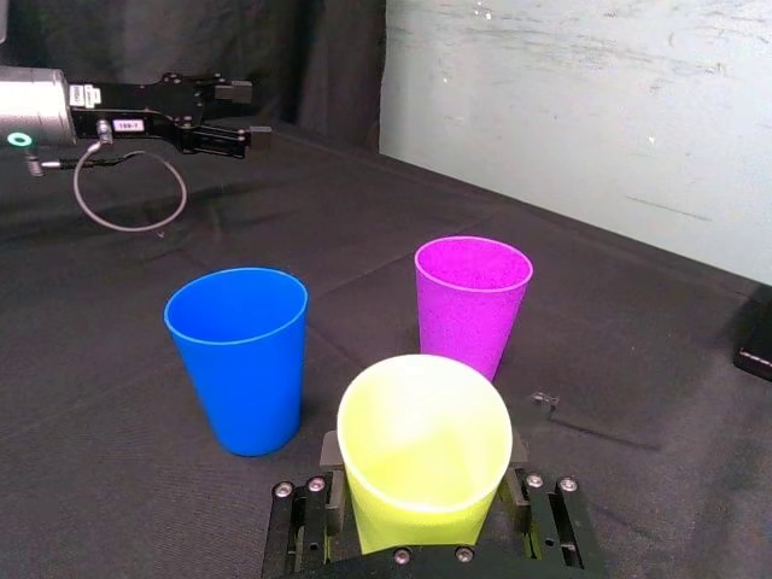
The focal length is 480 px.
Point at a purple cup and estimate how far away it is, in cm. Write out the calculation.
Location: (456, 294)
Edge pixels: (416, 282), (515, 318)
Apparent size = √((515 − 416)² + (318 − 282)²) = 105 px
Real size ≈ 5.6 cm
Depth = focal length × real size ÷ apparent size = 480 × 5.6 ÷ 105 = 25.6 cm
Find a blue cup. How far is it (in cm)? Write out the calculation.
Location: (237, 320)
Edge pixels: (235, 269), (235, 454)
Apparent size = 454 − 269 = 185 px
Real size ≈ 9.3 cm
Depth = focal length × real size ÷ apparent size = 480 × 9.3 ÷ 185 = 24.1 cm
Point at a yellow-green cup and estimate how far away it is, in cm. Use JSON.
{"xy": [425, 428], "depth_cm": 18.3}
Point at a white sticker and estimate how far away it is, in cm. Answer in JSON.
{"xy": [124, 126], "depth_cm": 37.4}
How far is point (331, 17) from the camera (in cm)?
85.2
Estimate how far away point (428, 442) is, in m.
0.185
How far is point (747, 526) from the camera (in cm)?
22.0
